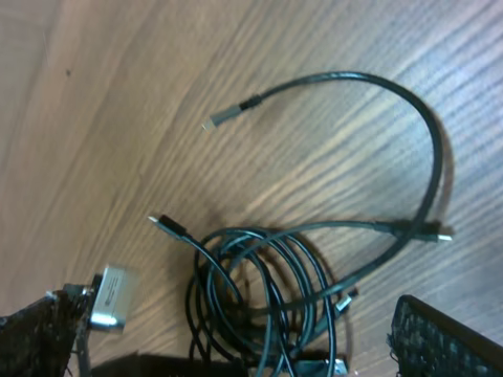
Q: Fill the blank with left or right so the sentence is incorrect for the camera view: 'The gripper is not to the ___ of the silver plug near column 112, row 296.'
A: right
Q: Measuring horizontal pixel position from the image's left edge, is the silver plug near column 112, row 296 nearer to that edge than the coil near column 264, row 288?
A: yes
